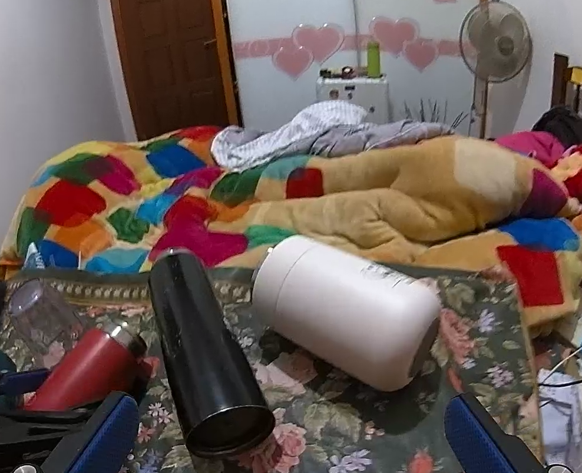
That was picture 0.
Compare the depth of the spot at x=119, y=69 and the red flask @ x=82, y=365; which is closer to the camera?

The red flask @ x=82, y=365

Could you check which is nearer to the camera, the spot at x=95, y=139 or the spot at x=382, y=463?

The spot at x=382, y=463

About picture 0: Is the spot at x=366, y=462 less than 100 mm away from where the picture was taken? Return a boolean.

False

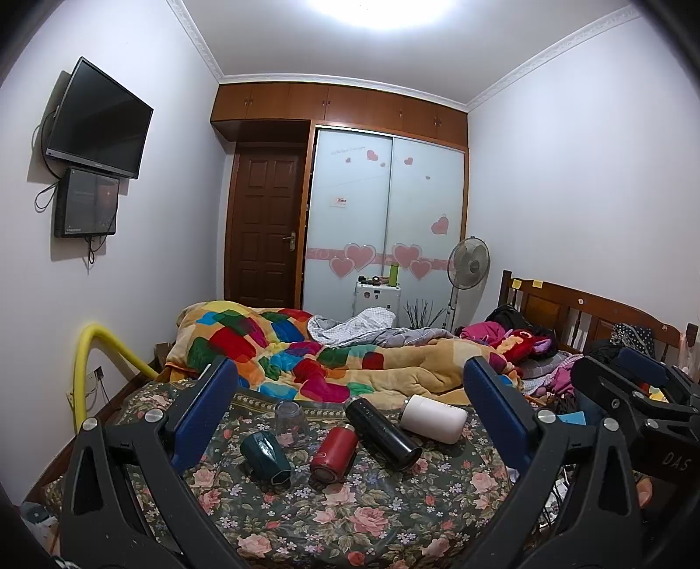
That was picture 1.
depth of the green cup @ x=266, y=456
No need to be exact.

About 367 mm

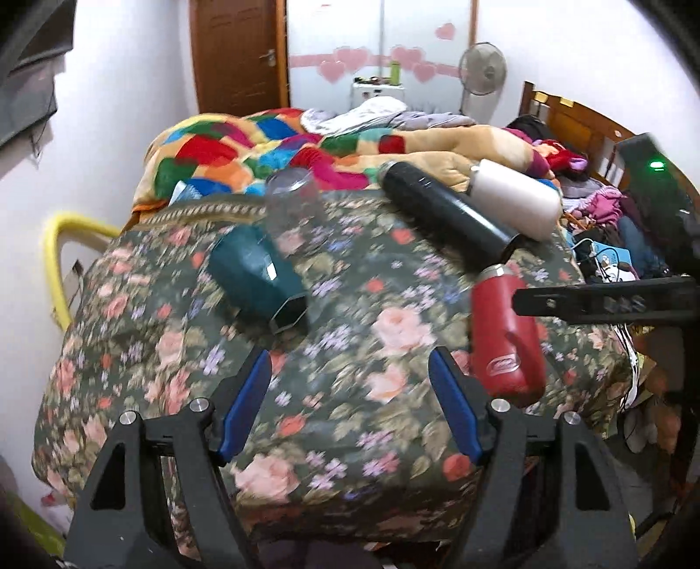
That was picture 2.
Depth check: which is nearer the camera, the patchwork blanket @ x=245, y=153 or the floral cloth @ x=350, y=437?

The floral cloth

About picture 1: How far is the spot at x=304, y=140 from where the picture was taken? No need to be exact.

About 2636 mm

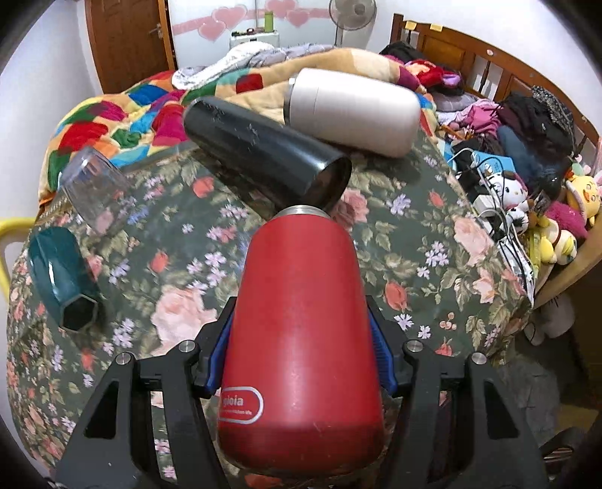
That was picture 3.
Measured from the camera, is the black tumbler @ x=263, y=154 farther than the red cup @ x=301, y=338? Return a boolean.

True

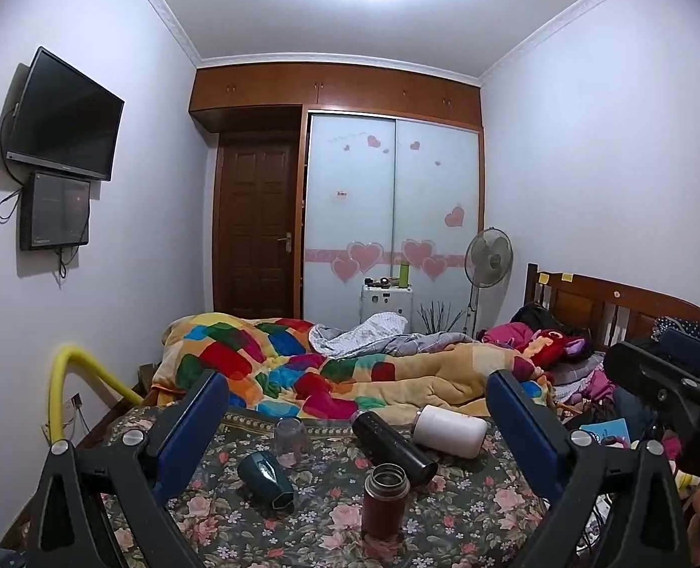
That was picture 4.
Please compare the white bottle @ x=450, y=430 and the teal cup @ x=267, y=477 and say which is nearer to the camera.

The teal cup

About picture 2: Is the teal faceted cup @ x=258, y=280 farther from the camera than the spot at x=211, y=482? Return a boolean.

True

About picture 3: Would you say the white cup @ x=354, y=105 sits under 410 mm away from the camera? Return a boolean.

True

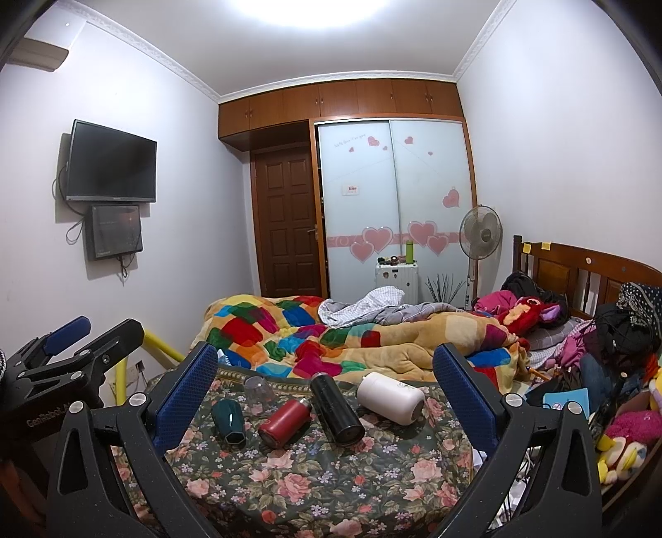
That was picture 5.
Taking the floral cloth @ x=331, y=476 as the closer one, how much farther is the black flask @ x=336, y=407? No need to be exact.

About 116 mm

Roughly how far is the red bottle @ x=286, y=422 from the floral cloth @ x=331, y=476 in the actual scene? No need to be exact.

About 143 mm

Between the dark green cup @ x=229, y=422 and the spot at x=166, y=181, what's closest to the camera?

The dark green cup @ x=229, y=422

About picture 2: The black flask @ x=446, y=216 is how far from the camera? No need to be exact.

About 285 mm

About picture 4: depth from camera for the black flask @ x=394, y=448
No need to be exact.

About 477 mm

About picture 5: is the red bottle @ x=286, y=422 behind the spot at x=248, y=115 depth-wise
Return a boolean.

False

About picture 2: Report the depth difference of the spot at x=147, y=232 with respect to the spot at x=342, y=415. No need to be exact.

About 294 mm

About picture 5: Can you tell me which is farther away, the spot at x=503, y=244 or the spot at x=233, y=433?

The spot at x=503, y=244

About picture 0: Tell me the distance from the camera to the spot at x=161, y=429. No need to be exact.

About 242 mm

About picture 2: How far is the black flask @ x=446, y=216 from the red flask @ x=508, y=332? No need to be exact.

About 155 mm

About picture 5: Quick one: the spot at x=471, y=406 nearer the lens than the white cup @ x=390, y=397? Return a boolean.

True

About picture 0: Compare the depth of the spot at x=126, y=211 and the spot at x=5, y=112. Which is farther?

The spot at x=5, y=112

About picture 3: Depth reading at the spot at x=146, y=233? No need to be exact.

About 186 mm

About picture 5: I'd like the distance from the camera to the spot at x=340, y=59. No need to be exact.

About 1722 mm

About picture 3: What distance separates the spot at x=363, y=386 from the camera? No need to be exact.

About 62 mm

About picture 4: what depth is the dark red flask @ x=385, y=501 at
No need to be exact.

About 313 mm

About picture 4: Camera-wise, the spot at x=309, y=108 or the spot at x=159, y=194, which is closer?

The spot at x=159, y=194

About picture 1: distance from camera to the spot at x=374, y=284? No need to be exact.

About 2170 mm

